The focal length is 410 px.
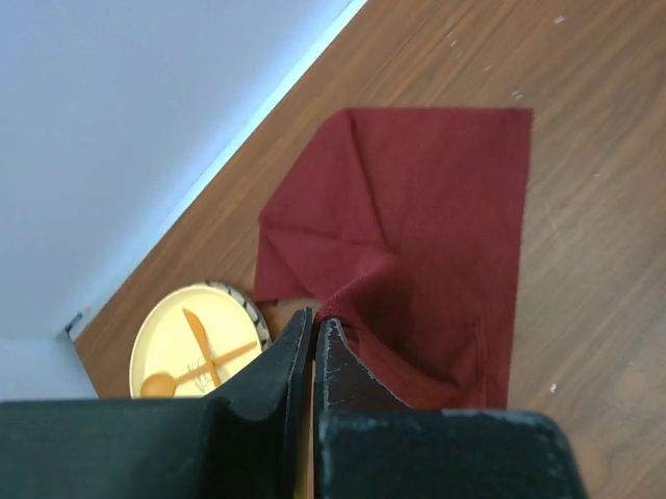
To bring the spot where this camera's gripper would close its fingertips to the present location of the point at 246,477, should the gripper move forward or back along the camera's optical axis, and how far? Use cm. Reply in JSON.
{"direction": "back", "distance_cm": 9.8}

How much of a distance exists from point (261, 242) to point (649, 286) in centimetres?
41.4

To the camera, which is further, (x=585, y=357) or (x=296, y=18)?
(x=296, y=18)

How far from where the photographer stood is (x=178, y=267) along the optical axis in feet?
1.87

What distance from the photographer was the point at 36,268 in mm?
535

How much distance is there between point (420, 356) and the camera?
42.0cm

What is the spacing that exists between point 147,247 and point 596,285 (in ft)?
1.89

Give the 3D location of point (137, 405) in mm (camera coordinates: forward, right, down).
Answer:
(34, -17, 13)

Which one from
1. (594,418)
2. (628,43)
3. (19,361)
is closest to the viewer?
(594,418)

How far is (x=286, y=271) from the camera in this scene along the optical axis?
50.0 centimetres

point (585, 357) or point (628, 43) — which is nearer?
point (585, 357)

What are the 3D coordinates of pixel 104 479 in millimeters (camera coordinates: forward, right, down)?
(30, -17, 17)

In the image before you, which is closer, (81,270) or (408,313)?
(408,313)

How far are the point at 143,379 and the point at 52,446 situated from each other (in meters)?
0.57

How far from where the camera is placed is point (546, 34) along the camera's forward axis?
437 mm

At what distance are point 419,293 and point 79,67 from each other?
1.375 feet

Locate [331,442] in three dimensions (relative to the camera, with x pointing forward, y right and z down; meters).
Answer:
(0.032, -0.001, 0.015)

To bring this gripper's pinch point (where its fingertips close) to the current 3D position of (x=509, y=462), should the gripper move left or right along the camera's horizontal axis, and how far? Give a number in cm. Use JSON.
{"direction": "right", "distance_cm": 2.1}

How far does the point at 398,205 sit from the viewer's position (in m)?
0.46

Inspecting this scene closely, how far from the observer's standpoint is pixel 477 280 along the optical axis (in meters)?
0.41

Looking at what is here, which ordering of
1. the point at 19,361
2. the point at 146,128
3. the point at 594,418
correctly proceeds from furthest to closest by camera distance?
the point at 19,361 → the point at 146,128 → the point at 594,418

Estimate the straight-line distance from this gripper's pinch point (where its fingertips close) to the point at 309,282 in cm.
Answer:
33.8

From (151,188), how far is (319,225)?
0.25m

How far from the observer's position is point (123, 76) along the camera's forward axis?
1.434 ft

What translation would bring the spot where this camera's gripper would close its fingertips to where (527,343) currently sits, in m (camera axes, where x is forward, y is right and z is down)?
(0.238, 0.188, 0.063)

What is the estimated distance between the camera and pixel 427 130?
0.47 metres

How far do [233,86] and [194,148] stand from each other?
0.330 feet
